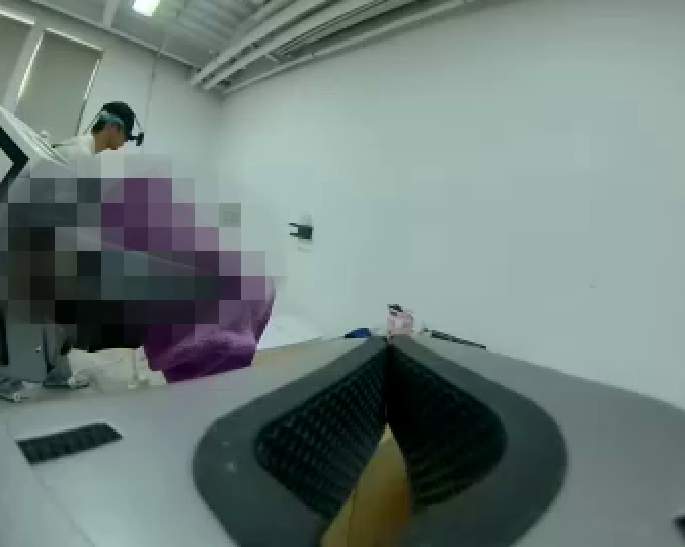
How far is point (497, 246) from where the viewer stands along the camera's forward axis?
1289 millimetres

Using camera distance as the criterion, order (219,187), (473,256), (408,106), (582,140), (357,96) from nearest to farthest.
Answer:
(582,140), (473,256), (408,106), (357,96), (219,187)

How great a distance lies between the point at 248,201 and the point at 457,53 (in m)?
2.13

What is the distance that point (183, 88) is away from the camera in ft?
10.68

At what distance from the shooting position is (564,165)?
1041mm

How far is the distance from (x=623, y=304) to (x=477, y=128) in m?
1.05

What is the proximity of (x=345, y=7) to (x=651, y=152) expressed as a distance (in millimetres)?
1933

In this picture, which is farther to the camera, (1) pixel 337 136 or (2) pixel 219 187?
(2) pixel 219 187

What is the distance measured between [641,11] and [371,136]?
166.1cm

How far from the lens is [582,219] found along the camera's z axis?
1.02m

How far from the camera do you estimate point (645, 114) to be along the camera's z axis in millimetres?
764

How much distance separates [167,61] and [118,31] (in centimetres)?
74.4

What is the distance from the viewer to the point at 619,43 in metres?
0.76

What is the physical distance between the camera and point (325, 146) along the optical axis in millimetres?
2106

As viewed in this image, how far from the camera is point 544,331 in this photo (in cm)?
115.9

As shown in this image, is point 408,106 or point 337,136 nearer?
point 408,106

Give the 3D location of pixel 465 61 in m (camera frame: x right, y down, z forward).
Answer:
(0.663, -1.136, 1.307)

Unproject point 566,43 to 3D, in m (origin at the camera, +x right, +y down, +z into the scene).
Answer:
(1.055, -1.031, 0.926)

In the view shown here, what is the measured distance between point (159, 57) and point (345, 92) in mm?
2902

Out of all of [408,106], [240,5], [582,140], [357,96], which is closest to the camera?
[582,140]

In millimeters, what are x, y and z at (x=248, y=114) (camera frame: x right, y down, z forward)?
(-1090, -1692, 3016)

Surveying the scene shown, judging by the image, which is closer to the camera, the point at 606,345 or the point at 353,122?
the point at 606,345

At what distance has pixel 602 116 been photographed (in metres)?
0.89
